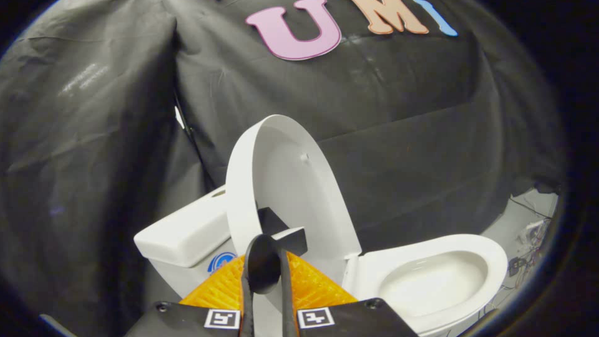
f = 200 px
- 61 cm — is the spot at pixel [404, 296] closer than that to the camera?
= Yep.
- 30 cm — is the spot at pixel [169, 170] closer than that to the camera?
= Nope.
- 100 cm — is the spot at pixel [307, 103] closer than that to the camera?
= Yep.
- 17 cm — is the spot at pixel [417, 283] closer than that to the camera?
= Nope.
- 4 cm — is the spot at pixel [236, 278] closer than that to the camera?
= Nope.
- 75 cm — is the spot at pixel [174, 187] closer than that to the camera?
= Yep.
